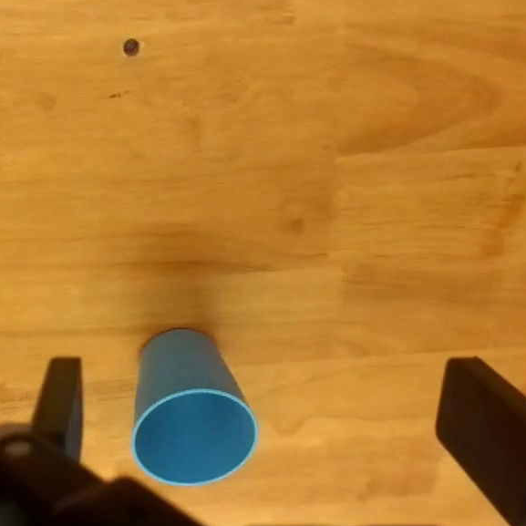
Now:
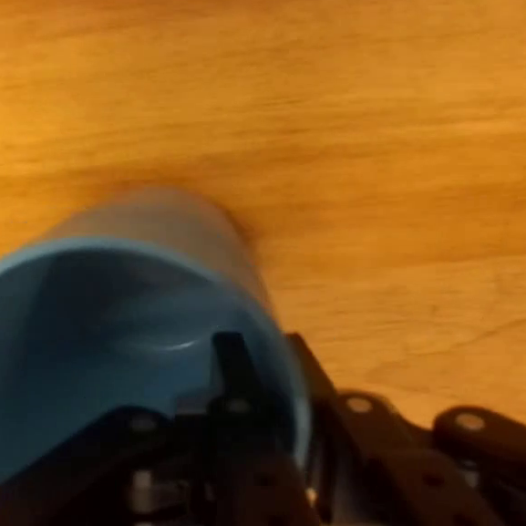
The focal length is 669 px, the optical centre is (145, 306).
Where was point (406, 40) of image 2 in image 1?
[253, 292]
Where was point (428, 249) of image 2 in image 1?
[256, 361]
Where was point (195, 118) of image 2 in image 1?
[168, 312]
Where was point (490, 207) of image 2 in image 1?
[281, 347]
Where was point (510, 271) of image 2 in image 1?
[287, 369]
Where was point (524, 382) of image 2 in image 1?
[291, 409]
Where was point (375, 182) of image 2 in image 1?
[238, 338]
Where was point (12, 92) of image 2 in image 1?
[91, 299]
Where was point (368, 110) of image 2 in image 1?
[237, 313]
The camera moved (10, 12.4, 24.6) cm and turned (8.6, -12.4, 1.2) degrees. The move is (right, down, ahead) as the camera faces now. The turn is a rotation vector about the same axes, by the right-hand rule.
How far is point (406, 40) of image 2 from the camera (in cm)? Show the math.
Match in image 1: (253, 292)
Lens distortion: small
Without the rotation = (253, 292) rotated by (-8.6, 12.4, -1.2) degrees = (412, 392)
Disparity in y = 392 - 40 = 352 px
Pixels from centre = 392 - 306 = 86 px
Depth = (focal length · move down - pixels from centre · move ahead) / disparity = (669 · 12.4 - 86 · 24.6) / 352 = (8295.6 - 2115.6) / 352 = 6180 / 352 = 17.6 cm
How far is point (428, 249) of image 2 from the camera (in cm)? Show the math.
Match in image 1: (256, 361)
Lens distortion: small
Without the rotation = (256, 361) rotated by (-8.6, 12.4, -1.2) degrees = (420, 467)
Disparity in y = 467 - 249 = 218 px
Pixels from centre = 467 - 306 = 161 px
Depth = (focal length · move down - pixels from centre · move ahead) / disparity = (669 · 12.4 - 161 · 24.6) / 218 = (8295.6 - 3960.6) / 218 = 4335 / 218 = 19.9 cm
